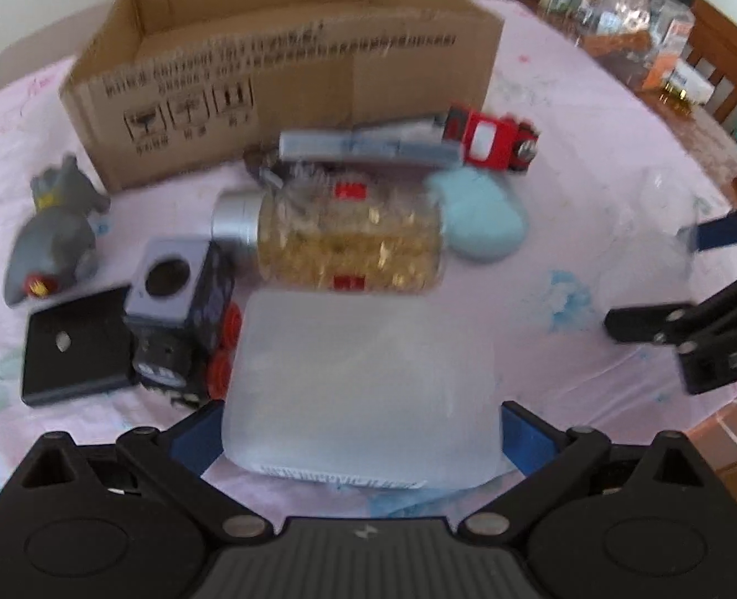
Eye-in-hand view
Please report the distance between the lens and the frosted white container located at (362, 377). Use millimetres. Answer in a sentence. Along the camera's viewing axis, the frosted white container located at (362, 377) is 124 mm out.
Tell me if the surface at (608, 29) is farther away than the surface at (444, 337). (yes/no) Yes
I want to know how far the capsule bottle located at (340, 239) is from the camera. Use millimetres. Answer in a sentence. From the viewpoint of this photo, the capsule bottle located at (340, 239) is 154 mm away.
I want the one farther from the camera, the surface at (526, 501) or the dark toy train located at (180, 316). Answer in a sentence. Of the surface at (526, 501) and the dark toy train located at (180, 316), the one sitting further away is the dark toy train located at (180, 316).
